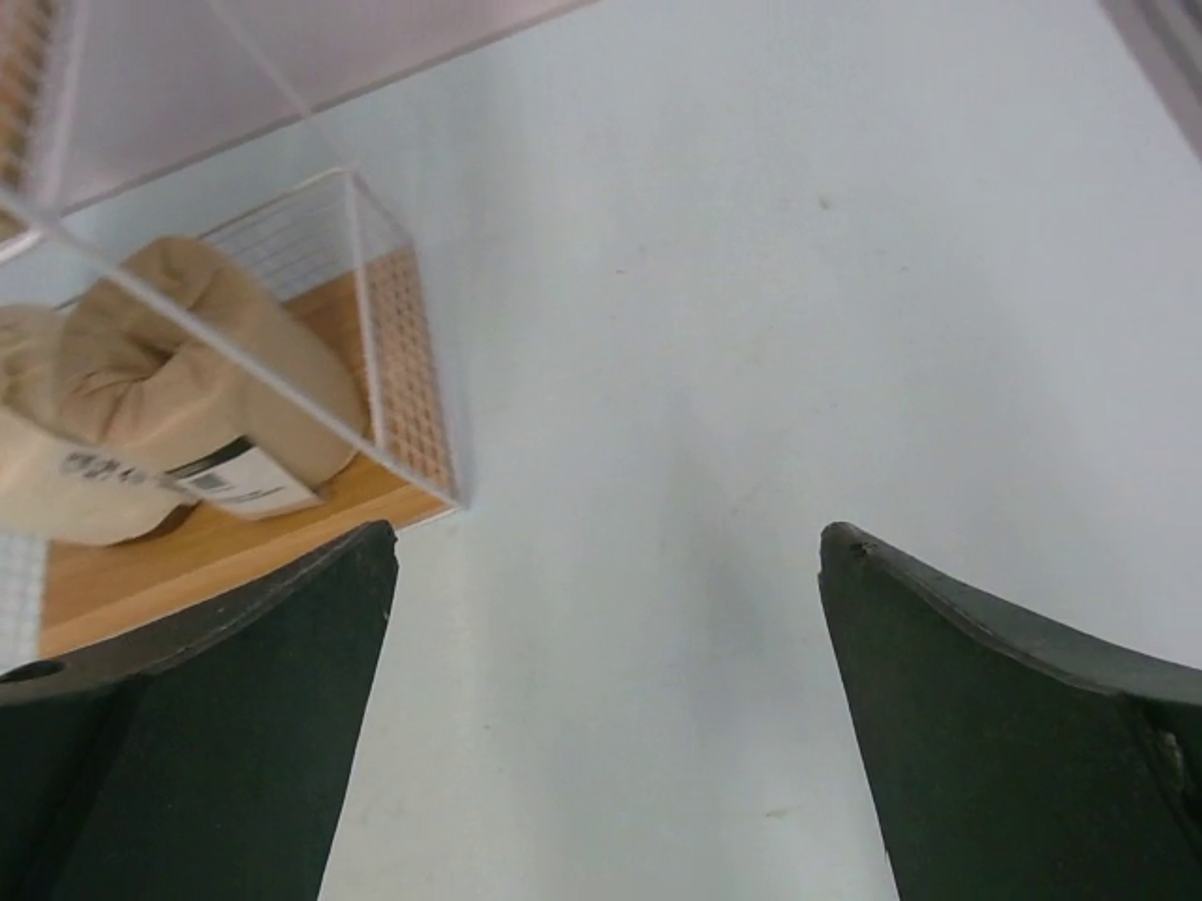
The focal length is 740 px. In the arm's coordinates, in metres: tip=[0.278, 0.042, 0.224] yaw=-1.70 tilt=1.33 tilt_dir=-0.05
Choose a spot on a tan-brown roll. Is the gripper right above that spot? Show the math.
Tan-brown roll: at (179, 385)
Going straight down, the gripper lands at: (750, 671)
Offset right in the image ≈ -0.214 m
Offset up in the image ≈ 0.111 m
Image right, in the arm's axes = (cos(yaw), sin(yaw)) = (cos(-1.70), sin(-1.70)) = (-0.129, -0.992)
Image up, in the arm's axes = (-sin(yaw), cos(yaw)) = (0.992, -0.129)
Move = offset right * image right + offset up * image up = -0.214 * (-0.129, -0.992) + 0.111 * (0.992, -0.129) = (0.138, 0.198) m
New position = tip + move = (0.278, 0.042) + (0.138, 0.198) = (0.416, 0.240) m
Length of the move = sqrt(0.138^2 + 0.198^2) = 0.241 m
Lined up (within 0.02 m)? 0.241 >= 0.02, so no
